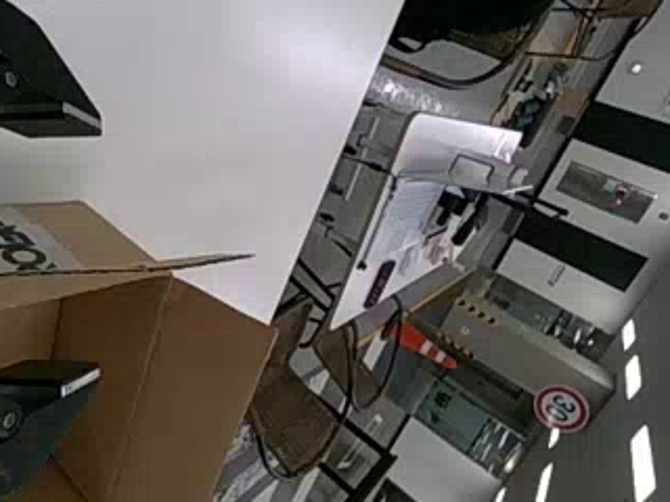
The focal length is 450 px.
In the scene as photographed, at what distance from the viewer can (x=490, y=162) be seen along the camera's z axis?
1370mm

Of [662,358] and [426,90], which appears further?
[662,358]

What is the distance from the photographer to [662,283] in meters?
8.017

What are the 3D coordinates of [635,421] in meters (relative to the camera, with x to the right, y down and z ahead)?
(3.427, 1.962, 5.463)

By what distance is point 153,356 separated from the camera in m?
0.277

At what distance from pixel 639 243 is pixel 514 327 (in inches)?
114.56

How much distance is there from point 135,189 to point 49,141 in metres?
0.077

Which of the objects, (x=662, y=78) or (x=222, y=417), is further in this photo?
(x=662, y=78)

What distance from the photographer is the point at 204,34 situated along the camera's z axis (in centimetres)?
31.8

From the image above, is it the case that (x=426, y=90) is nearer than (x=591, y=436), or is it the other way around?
(x=426, y=90)

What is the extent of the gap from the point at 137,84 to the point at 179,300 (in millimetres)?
151

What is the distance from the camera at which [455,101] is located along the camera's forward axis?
3518mm

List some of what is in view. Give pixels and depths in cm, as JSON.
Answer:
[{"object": "cardboard box", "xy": [189, 385], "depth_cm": 27.5}]

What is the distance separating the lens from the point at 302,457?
1696mm

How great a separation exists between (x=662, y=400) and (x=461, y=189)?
17.047ft

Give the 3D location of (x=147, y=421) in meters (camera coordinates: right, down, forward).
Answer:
(-0.124, 0.113, 0.290)

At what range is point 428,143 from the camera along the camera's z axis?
1.127 m

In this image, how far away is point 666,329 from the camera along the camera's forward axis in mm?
6420
